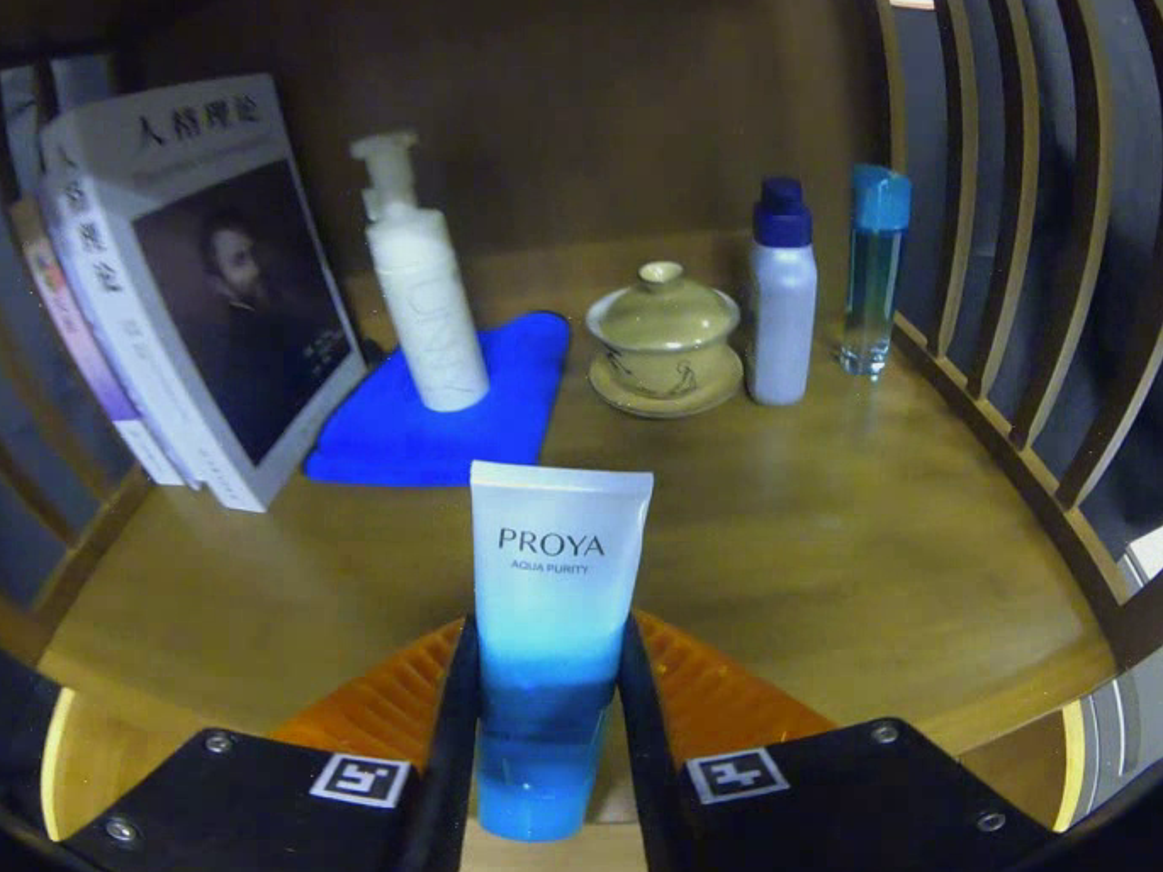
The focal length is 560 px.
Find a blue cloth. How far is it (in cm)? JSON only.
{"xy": [396, 443], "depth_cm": 30.0}
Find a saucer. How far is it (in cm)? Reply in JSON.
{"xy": [659, 409], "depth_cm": 30.3}
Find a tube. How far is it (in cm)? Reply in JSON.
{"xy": [562, 519], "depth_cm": 10.5}
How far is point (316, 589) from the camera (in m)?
0.239
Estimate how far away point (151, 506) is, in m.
0.308
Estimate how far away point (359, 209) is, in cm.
36.7
